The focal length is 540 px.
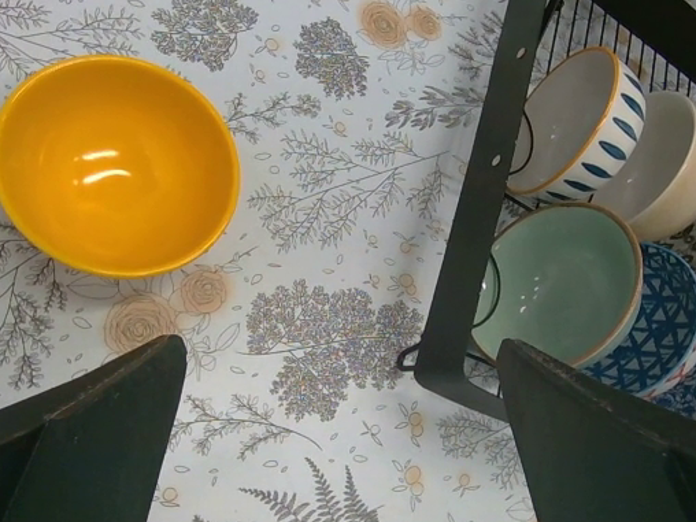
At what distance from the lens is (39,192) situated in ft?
0.88

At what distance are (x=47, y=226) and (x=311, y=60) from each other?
213 mm

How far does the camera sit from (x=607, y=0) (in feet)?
1.64

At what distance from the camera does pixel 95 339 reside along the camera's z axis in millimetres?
288

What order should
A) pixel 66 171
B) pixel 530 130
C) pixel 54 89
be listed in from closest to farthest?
pixel 54 89 < pixel 66 171 < pixel 530 130

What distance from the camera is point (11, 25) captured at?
0.30 meters

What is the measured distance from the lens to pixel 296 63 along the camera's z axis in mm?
378

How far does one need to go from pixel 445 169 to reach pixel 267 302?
178 millimetres

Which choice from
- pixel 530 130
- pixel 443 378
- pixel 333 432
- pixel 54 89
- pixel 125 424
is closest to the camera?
pixel 125 424

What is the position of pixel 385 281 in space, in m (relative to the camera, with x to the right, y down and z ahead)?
(0.026, 0.014, 0.373)

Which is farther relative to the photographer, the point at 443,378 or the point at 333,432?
the point at 333,432

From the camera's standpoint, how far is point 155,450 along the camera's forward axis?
0.414 feet

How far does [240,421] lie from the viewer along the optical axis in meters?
0.31

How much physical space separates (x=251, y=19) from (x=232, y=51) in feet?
0.10

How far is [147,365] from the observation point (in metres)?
0.12

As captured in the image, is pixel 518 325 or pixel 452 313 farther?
pixel 518 325

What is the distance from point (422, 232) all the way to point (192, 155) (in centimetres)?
17.9

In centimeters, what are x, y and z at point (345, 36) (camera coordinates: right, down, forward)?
(-0.1, -16.5, 40.2)

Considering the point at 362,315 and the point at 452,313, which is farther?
the point at 362,315

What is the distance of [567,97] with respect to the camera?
39.4cm

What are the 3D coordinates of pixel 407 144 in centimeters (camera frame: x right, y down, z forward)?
(4.5, -8.7, 40.6)

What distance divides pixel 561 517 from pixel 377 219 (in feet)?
0.94

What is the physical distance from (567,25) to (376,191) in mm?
290
